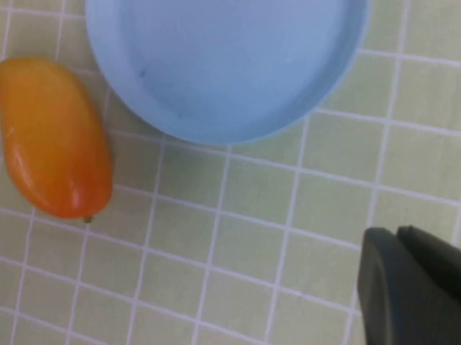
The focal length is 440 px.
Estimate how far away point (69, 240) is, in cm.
34.7
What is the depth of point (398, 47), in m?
0.287
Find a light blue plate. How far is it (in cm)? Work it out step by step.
Location: (212, 71)
Endpoints: (102, 71), (344, 71)
Apparent span = 344 - 102 = 242 px
Actual span ≈ 16.6 cm
Depth = focal length · actual span / apparent span = 440 · 16.6 / 242 = 30.2 cm
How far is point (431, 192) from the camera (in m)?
0.280
